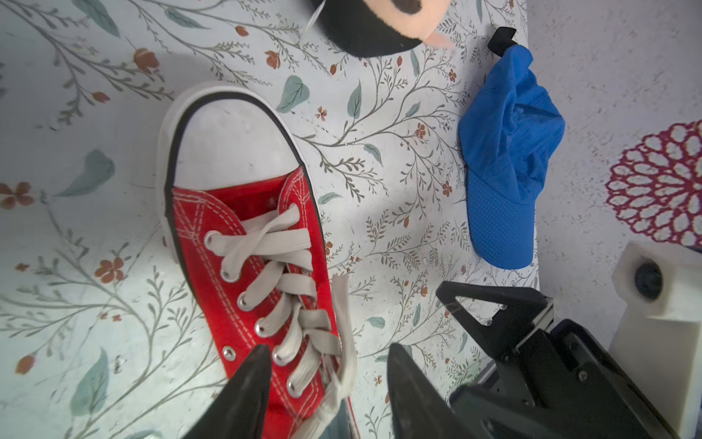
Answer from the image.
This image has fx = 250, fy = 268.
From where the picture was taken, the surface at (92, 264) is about 12.8cm away.
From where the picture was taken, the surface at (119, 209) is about 13.3cm away.
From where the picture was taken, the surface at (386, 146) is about 24.1cm away.
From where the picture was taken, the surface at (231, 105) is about 12.9cm away.
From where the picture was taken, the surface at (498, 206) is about 32.5cm away.
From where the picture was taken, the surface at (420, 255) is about 27.4cm away.
